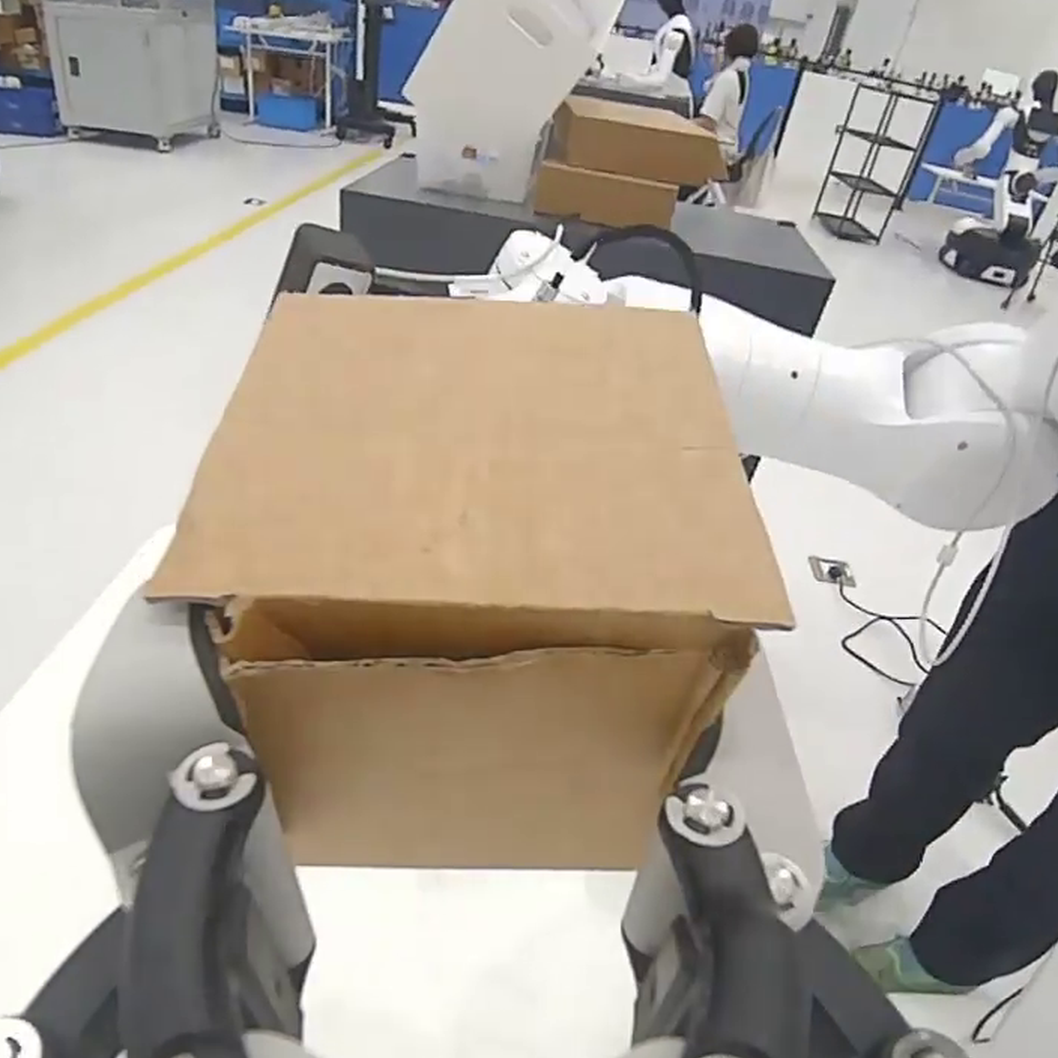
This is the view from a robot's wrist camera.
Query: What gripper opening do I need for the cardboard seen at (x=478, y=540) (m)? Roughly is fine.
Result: 0.08 metres
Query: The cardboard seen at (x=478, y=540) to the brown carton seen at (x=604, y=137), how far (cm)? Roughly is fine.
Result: 117 centimetres
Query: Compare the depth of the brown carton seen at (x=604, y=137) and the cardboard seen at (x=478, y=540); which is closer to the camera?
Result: the cardboard
